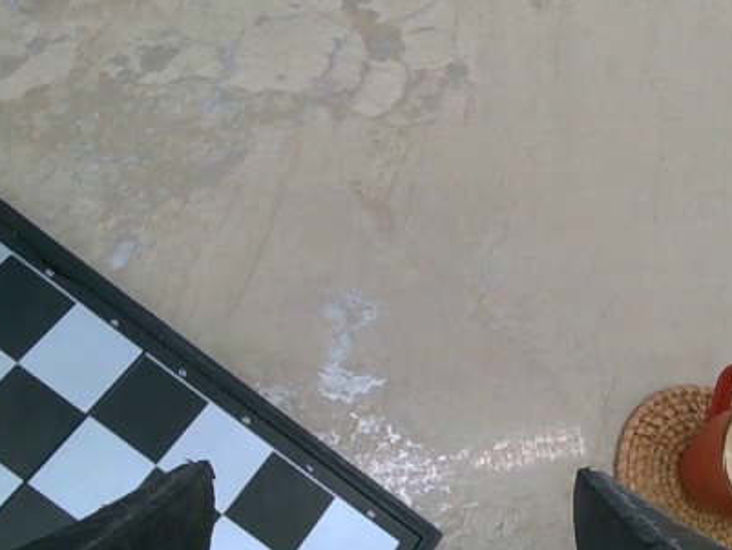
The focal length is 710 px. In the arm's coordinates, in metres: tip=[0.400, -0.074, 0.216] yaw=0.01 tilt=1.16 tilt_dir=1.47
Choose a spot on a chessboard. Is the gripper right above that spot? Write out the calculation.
Chessboard: at (11, 397)
Where the gripper would land: (309, 539)
Gap right in the image ≈ -0.126 m
Gap up in the image ≈ 0.055 m
Image right, in the arm's axes = (cos(yaw), sin(yaw)) = (cos(0.01), sin(0.01)) = (1.000, 0.010)
Image up, in the arm's axes = (-sin(yaw), cos(yaw)) = (-0.010, 1.000)
Move = gap right × image right + gap up × image up = -0.126 × (1.000, 0.010) + 0.055 × (-0.010, 1.000) = (-0.127, 0.054) m
New position = tip + move = (0.400, -0.074) + (-0.127, 0.054) = (0.273, -0.020) m
Distance to move = √((-0.127)² + 0.054²) = 0.138 m
Lined up (within 0.02 m)? 0.138 ≥ 0.02, so no
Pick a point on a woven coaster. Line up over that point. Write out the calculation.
Woven coaster: at (661, 426)
Where the gripper would land: (309, 539)
Gap right in the image ≈ 0.193 m
Gap up in the image ≈ 0.065 m
Image right, in the arm's axes = (cos(yaw), sin(yaw)) = (cos(0.01), sin(0.01)) = (1.000, 0.010)
Image up, in the arm's axes = (-sin(yaw), cos(yaw)) = (-0.010, 1.000)
Move = gap right × image right + gap up × image up = 0.193 × (1.000, 0.010) + 0.065 × (-0.010, 1.000) = (0.192, 0.067) m
New position = tip + move = (0.400, -0.074) + (0.192, 0.067) = (0.592, -0.007) m
Distance to move = √(0.192² + 0.067²) = 0.203 m
Lined up to begin with (within 0.02 m)? 0.203 ≥ 0.02, so no
